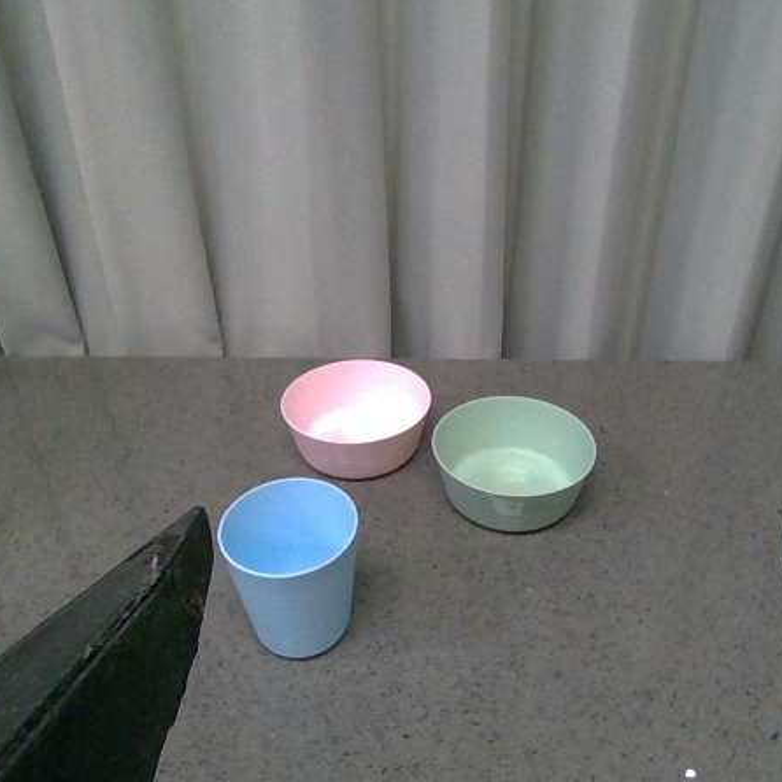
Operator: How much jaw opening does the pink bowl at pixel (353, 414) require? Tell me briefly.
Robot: About 11.3 cm across.
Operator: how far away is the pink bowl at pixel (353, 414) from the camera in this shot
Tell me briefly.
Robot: Approximately 61.6 cm.
